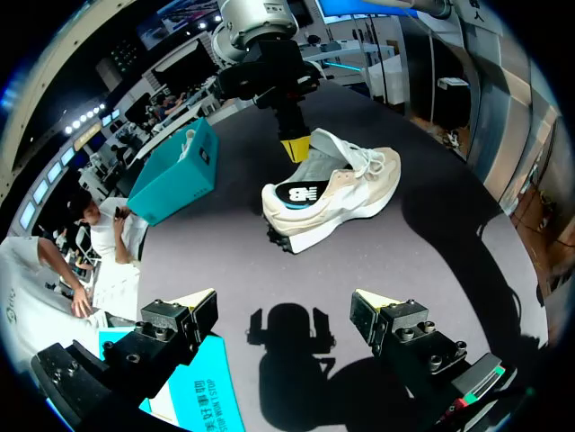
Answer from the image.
Query: Give an estimate of the distance between point (347, 220) and the shoe located at (346, 184). Use millimeters. Answer in JSON.
Result: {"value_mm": 91}
Query: Tell me how far into the scene the shoe located at (346, 184) sits, measured from the camera. Use millimeters. Answer in JSON.
Result: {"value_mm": 265}
Query: Give the depth of point (322, 203) relative to the camera. Use millimeters. Answer in JSON.
Result: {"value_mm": 268}
Query: If I drew a straight line from point (299, 301) to point (322, 203), how long would it be? Use millimeters. Answer in JSON.
Result: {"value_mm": 157}
Query: Let me know the depth of point (295, 190). Use millimeters. Answer in JSON.
Result: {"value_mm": 297}
Query: Calculate the distance from point (431, 226) to point (127, 256). Use millimeters. Answer in JSON.
Result: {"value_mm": 1613}
Query: What's the distance to point (431, 226) from the camera position? Use millimeters. Answer in JSON.
Result: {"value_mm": 267}
